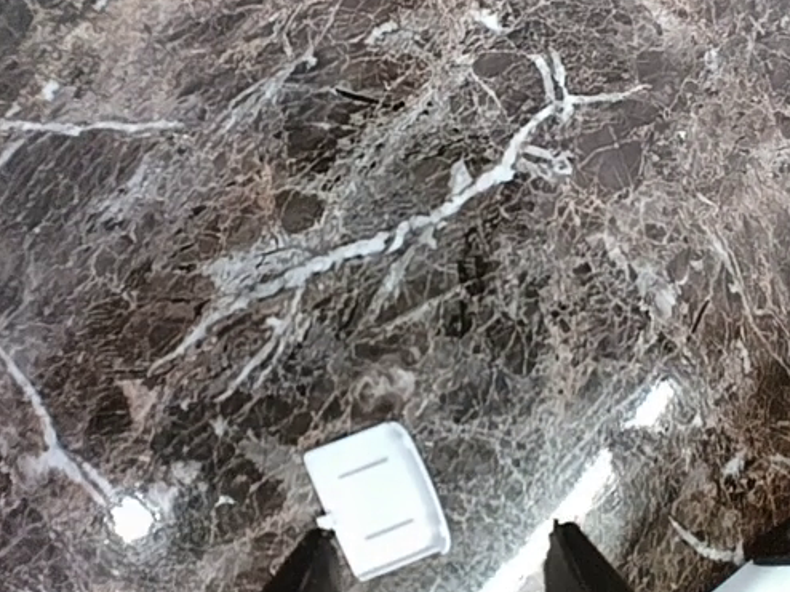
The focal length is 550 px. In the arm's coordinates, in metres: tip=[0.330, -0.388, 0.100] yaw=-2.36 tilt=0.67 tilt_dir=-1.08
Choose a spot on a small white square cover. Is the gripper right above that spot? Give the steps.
Small white square cover: at (371, 480)
Spot straight below the gripper: (387, 478)
Offset right in the picture ≈ -0.005 m
Offset up in the picture ≈ -0.001 m
Picture right, in the arm's axes = (cos(yaw), sin(yaw)) = (cos(-2.36), sin(-2.36)) = (-0.710, -0.704)
Picture up, in the arm's axes = (-sin(yaw), cos(yaw)) = (0.704, -0.710)
Move = offset right × picture right + offset up × picture up = -0.005 × (-0.710, -0.704) + (-0.001) × (0.704, -0.710) = (0.003, 0.004) m
New position = tip + move = (0.330, -0.388) + (0.003, 0.004) = (0.333, -0.384) m
Length of the move = √(0.003² + 0.004²) = 0.005 m
Lined up (within 0.02 m)? 0.005 < 0.02, so yes
